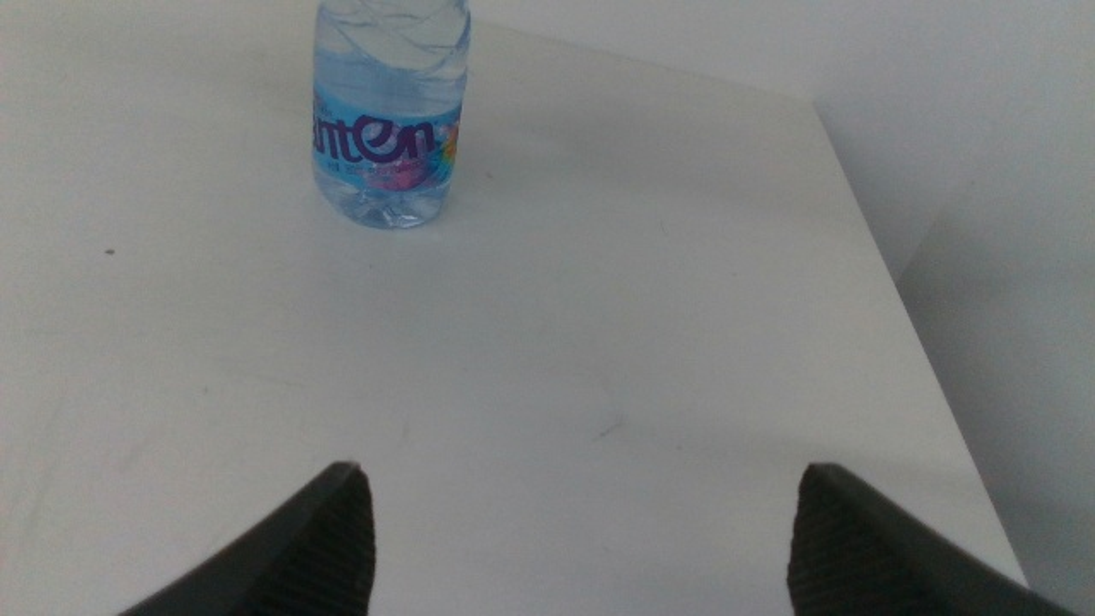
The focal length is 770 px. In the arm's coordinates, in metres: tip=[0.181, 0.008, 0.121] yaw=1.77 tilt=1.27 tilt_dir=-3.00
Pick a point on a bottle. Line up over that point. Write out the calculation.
Bottle: pixel (392, 118)
Where the gripper would land: below the picture
Error right in the picture ≈ -0.065 m
Error up in the picture ≈ 0.242 m
Picture right, in the arm's axes = (cos(yaw), sin(yaw)) = (cos(1.77), sin(1.77)) = (-0.198, 0.980)
Picture up, in the arm's axes = (-sin(yaw), cos(yaw)) = (-0.980, -0.198)
Move = error right × picture right + error up × picture up = -0.065 × (-0.198, 0.980) + 0.242 × (-0.980, -0.198) = (-0.224, -0.112) m
Target = tip + move = (0.181, 0.008) + (-0.224, -0.112) = (-0.043, -0.104) m
Length of the move = √((-0.224)² + (-0.112)²) = 0.250 m
Lined up already (within 0.02 m)? 0.250 ≥ 0.02, so no
